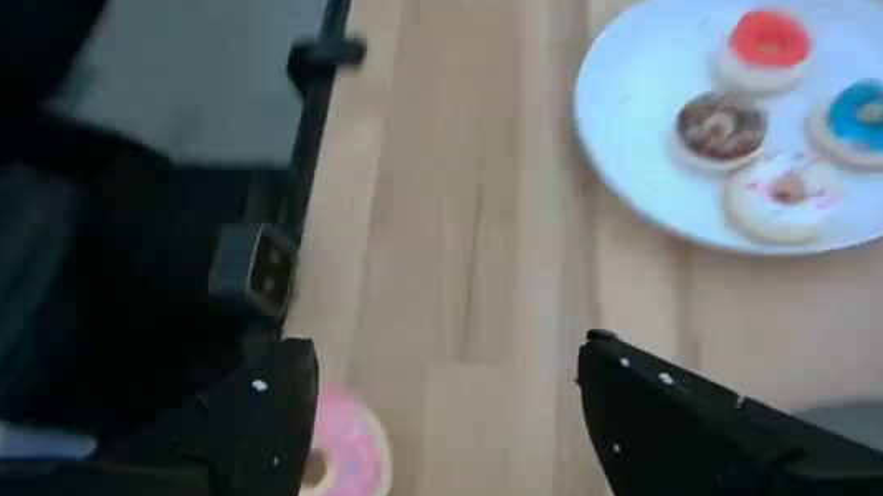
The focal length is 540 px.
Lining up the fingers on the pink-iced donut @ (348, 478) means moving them 3.4 centimeters to the left and 13.1 centimeters down.
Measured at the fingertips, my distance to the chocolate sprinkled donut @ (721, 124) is 27.4 centimeters.
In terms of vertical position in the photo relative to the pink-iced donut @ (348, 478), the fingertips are further up.
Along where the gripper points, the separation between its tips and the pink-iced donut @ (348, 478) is 10.5 centimeters.
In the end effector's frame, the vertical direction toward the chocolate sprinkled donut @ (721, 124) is up.
